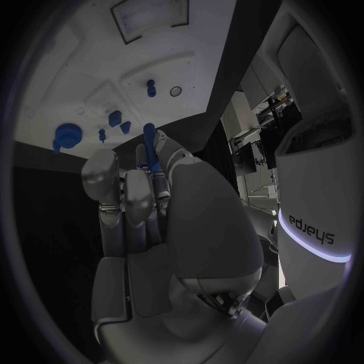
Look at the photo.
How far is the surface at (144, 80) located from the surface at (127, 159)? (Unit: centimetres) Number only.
31.4
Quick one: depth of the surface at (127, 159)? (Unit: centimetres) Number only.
38.6
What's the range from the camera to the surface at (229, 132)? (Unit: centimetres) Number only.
132.7
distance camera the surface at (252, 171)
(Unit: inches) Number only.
49.2
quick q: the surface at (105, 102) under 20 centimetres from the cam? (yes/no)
Yes
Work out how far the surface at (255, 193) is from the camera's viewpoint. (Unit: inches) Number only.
130.5
